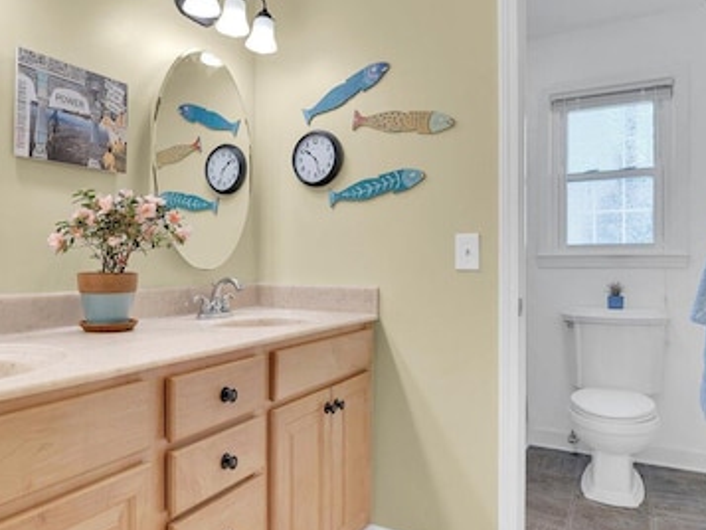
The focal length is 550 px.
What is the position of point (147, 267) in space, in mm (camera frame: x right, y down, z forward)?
(-710, 10, 1822)

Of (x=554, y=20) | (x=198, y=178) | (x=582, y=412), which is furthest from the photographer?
(x=554, y=20)

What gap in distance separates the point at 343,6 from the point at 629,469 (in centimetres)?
238

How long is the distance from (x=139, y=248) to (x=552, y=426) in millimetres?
2698

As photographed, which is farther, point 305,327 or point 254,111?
point 254,111

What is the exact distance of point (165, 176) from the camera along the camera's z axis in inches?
74.1

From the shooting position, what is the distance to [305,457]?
1636 millimetres

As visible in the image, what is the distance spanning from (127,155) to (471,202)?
3.85 ft

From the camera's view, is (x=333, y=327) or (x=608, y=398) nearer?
(x=333, y=327)

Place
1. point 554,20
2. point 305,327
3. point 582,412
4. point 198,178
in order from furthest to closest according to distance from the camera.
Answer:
point 554,20, point 582,412, point 198,178, point 305,327

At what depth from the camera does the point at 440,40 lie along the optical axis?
202 cm

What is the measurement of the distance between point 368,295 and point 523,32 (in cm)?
105

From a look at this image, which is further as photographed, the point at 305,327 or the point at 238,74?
the point at 238,74

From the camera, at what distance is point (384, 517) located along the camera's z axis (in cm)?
209

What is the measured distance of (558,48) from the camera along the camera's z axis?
11.1 ft

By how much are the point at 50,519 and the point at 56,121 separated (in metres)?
1.10

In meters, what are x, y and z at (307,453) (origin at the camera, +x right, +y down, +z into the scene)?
(-0.14, 0.56, 1.65)

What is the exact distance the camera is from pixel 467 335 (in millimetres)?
1975

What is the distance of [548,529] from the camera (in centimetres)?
235

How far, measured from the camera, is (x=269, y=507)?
58.0 inches

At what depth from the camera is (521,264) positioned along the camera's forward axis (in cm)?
193

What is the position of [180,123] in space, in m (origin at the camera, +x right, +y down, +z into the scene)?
(-0.63, -0.51, 1.94)

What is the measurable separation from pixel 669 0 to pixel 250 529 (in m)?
3.16
